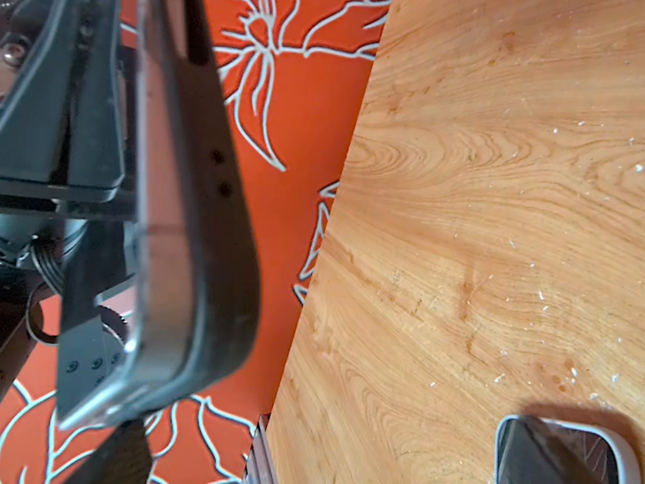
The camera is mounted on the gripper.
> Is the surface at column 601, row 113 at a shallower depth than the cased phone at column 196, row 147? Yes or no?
no
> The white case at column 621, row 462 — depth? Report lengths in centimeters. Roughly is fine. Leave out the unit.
20
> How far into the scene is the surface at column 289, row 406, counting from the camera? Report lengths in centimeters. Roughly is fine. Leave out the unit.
60
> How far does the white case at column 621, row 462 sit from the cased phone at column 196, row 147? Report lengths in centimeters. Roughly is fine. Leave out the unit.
21
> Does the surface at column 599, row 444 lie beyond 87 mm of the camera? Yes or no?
yes
